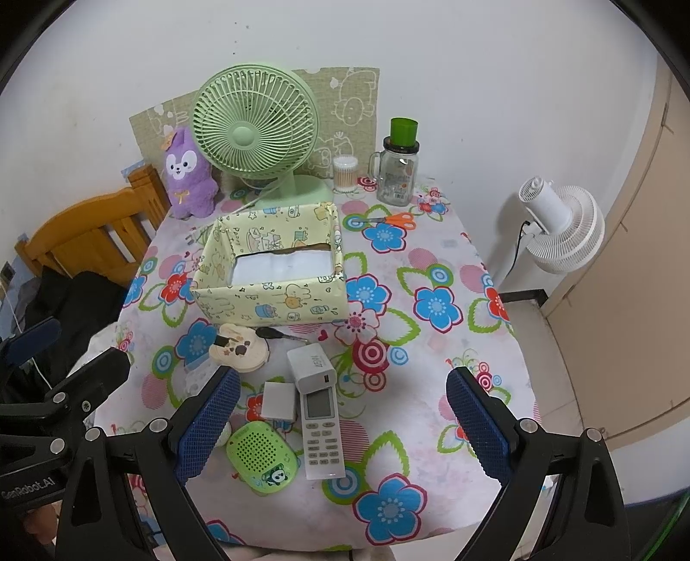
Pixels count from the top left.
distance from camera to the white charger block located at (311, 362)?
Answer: From the lens, the white charger block located at (311, 362) is about 0.300 m away.
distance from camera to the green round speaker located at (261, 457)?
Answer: From the lens, the green round speaker located at (261, 457) is about 0.260 m away.
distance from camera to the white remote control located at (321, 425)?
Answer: From the lens, the white remote control located at (321, 425) is about 0.277 m away.
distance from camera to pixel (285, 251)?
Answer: From the lens, pixel (285, 251) is about 0.448 m away.
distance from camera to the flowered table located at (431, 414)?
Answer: From the lens, the flowered table located at (431, 414) is about 0.295 m away.
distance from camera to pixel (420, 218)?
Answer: From the lens, pixel (420, 218) is about 0.517 m away.
